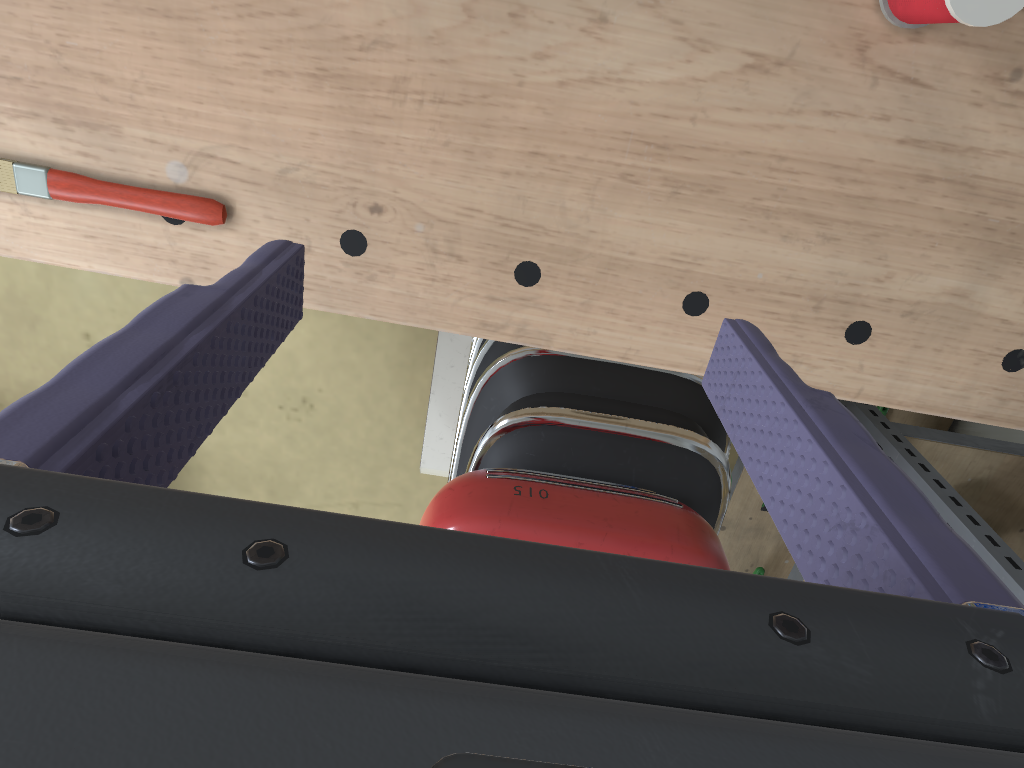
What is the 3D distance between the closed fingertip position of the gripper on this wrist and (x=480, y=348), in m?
0.699

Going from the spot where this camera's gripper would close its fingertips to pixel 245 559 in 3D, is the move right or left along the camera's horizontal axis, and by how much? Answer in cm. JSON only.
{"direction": "left", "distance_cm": 2.8}

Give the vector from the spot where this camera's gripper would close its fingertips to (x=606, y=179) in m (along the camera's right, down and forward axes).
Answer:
(0.061, -0.111, 0.220)

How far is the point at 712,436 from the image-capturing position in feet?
2.706

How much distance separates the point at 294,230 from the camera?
1.464 ft

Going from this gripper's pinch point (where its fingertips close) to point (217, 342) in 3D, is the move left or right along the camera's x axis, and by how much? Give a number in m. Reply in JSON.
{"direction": "left", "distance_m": 0.062}

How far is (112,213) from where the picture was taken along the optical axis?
44.3 cm

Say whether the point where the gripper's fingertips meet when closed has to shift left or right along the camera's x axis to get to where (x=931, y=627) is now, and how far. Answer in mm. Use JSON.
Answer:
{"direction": "right", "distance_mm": 50}

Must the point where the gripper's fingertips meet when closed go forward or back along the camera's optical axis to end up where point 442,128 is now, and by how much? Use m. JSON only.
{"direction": "forward", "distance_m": 0.208}

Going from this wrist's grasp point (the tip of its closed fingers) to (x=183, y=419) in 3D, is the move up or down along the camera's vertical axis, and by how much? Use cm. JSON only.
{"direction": "down", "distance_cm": 2.8}

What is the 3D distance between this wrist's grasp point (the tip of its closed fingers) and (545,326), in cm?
27.0

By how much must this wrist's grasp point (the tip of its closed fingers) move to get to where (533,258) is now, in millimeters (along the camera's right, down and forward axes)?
(15, -65, 245)

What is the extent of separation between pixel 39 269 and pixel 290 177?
1278 millimetres

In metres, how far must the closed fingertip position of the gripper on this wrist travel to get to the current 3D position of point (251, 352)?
0.079

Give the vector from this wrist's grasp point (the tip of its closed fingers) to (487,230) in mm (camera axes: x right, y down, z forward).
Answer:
(-17, -82, 237)

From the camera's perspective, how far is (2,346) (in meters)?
1.469

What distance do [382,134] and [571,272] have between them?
0.152 m

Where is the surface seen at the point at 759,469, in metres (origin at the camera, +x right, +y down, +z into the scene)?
(0.062, 0.021, 0.166)

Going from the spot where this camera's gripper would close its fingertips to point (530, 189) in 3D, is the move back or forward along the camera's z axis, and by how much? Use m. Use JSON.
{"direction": "forward", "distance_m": 0.224}

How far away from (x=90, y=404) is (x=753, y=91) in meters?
0.407
